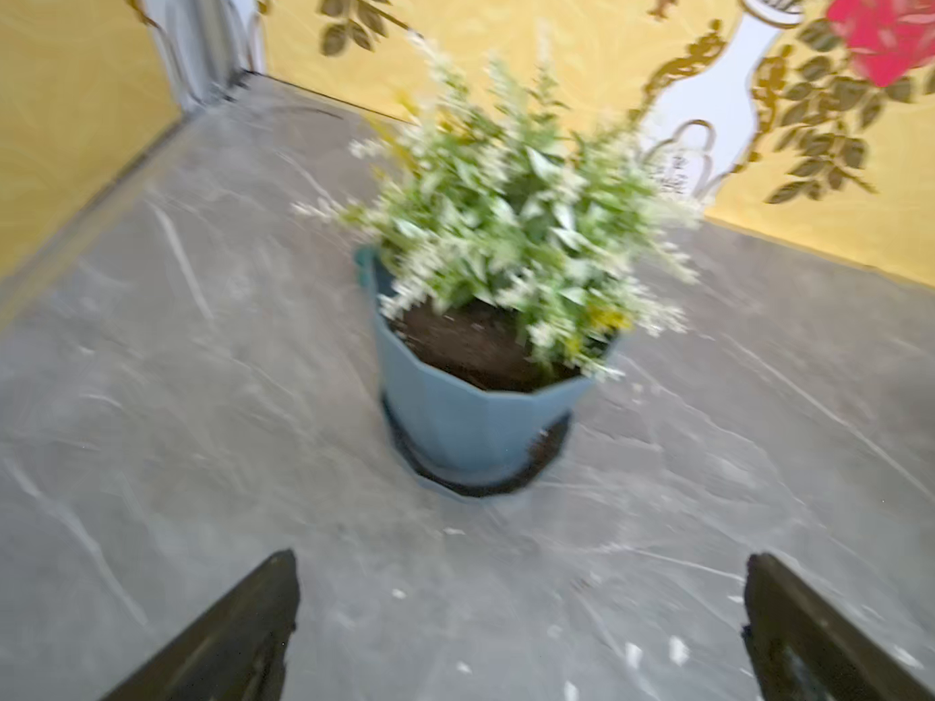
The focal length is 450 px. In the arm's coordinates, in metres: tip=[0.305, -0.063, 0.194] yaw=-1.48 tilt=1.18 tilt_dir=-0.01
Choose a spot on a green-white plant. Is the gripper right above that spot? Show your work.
Green-white plant: at (480, 412)
Spot straight below the gripper: (425, 665)
Gap right in the picture: about 0.004 m
Gap up in the picture: about 0.079 m
Picture right, in the arm's axes = (cos(yaw), sin(yaw)) = (cos(-1.48), sin(-1.48)) = (0.091, -0.996)
Picture up, in the arm's axes = (-sin(yaw), cos(yaw)) = (0.996, 0.091)
Move = gap right * picture right + gap up * picture up = 0.004 * (0.091, -0.996) + 0.079 * (0.996, 0.091) = (0.079, 0.003) m
Goal = tip + move = (0.305, -0.063) + (0.079, 0.003) = (0.384, -0.060) m
Length of the move = sqrt(0.079^2 + 0.003^2) = 0.079 m
Lined up (within 0.02 m)? 0.079 >= 0.02, so no
